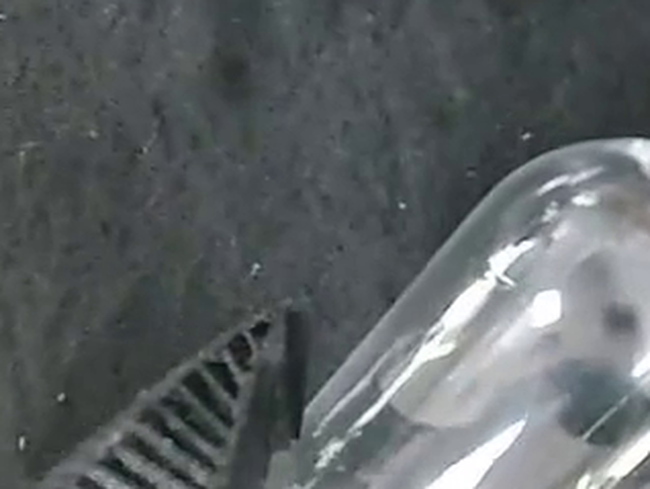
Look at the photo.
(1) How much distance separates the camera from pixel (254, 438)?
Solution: 11.3 cm
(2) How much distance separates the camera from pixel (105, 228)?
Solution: 16.9 cm
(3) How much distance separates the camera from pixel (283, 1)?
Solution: 14.2 cm
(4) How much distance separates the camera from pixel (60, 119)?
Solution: 16.9 cm
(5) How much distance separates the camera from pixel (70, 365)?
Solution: 18.0 cm
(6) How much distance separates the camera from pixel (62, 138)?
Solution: 17.0 cm
